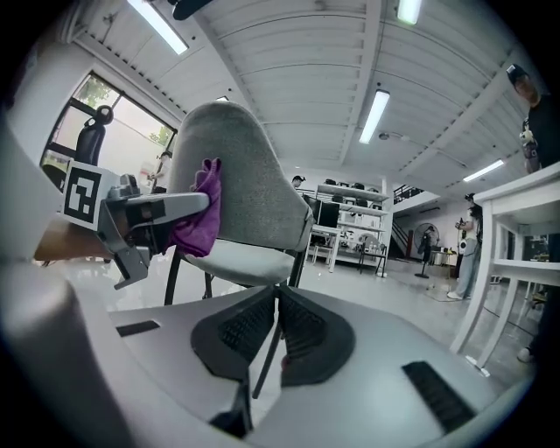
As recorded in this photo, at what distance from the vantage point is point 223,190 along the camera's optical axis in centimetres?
22.3

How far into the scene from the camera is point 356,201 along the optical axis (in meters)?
3.036

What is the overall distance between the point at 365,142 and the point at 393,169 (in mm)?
1948

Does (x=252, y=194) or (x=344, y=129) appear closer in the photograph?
(x=252, y=194)

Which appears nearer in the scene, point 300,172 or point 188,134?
point 188,134

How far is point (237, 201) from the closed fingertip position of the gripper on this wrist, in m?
0.168

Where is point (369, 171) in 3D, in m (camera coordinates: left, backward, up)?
(-2.640, -3.378, 1.491)

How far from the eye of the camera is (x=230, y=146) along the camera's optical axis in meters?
0.210

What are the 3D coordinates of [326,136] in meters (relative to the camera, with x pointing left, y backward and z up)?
(-1.087, -2.739, 2.021)

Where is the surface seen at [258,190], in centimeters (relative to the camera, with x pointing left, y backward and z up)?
(4.1, -23.5, 5.8)

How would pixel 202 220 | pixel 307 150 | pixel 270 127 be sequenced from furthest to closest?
pixel 307 150, pixel 270 127, pixel 202 220

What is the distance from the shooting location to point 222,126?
0.663 ft

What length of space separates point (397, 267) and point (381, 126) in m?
3.709

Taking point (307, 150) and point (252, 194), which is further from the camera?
point (307, 150)

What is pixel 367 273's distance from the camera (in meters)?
2.405

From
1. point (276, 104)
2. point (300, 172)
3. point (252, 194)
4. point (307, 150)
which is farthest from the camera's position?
point (300, 172)

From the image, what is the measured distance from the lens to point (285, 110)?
7.244ft

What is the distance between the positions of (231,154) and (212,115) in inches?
3.85

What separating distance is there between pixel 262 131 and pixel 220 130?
0.252 ft

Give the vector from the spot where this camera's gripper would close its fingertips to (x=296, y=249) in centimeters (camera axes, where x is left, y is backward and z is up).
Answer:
(-4.3, -20.3, -1.3)

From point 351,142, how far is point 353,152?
0.445m

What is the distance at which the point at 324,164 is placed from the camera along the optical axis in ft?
12.205

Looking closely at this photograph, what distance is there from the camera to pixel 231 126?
20.3 cm

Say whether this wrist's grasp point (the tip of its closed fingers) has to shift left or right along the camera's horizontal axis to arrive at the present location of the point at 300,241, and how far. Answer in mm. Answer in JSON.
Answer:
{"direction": "right", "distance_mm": 53}

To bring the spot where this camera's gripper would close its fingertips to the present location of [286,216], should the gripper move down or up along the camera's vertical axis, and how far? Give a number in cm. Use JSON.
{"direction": "up", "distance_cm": 6.4}

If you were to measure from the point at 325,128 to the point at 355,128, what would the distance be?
0.639 meters

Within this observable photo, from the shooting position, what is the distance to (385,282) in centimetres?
190.6
